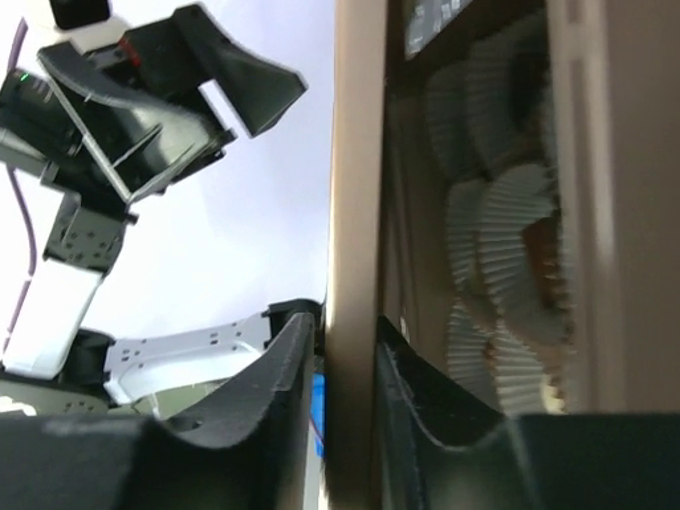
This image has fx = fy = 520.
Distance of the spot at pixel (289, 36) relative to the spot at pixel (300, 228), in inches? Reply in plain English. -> The straight-line distance between the spot at pixel (300, 228) and the spot at pixel (289, 36) is 12.2 inches.
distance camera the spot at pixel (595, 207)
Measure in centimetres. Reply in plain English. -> The camera is separated from the spot at pixel (595, 207) by 11.8 centimetres.
